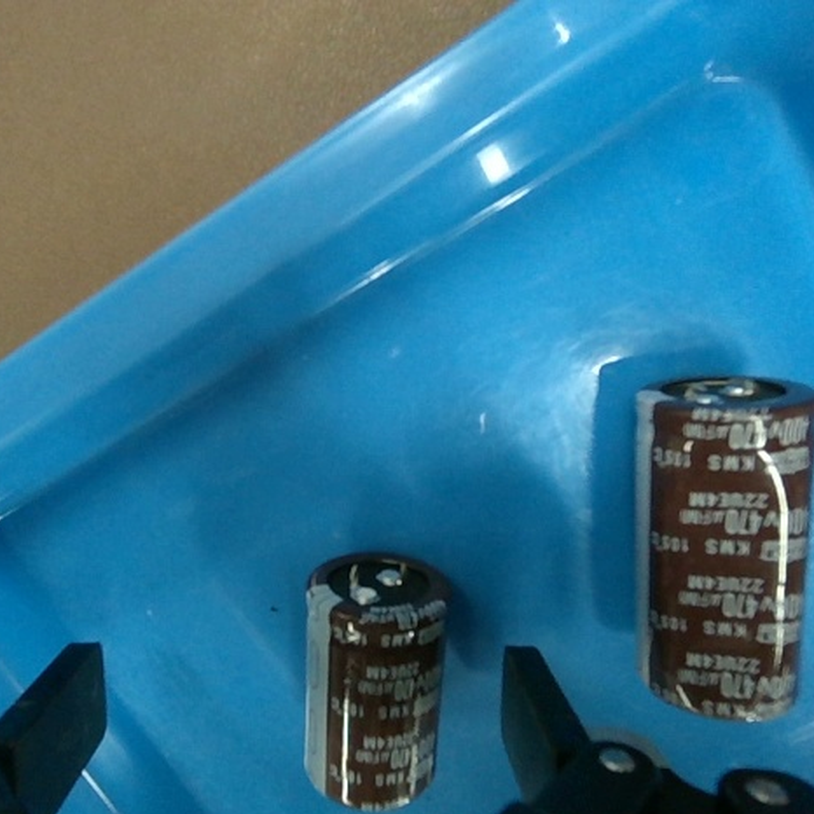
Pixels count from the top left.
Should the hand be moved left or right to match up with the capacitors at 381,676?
right
